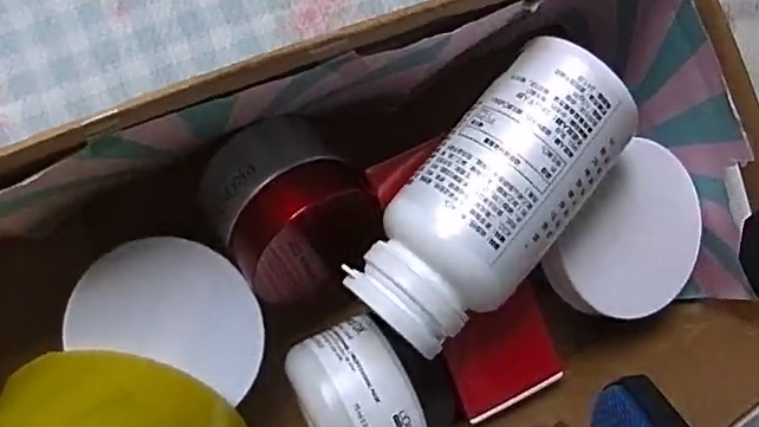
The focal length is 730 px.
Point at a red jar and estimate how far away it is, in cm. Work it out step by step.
Pixel: (280, 204)
Edges: (225, 250), (347, 162)
Span in the image = sqrt((347 - 225)**2 + (250 - 162)**2) = 150 px
True span ~ 4.9 cm
Depth = focal length * true span / span in the image = 730 * 4.9 / 150 = 23.8 cm
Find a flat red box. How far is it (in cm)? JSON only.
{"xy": [507, 376], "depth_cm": 25.4}
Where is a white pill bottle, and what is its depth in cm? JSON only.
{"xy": [507, 185], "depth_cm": 20.7}
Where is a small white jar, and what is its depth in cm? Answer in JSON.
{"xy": [363, 399], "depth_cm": 23.4}
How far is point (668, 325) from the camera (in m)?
0.275
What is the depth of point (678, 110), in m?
0.251
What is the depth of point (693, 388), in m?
0.229
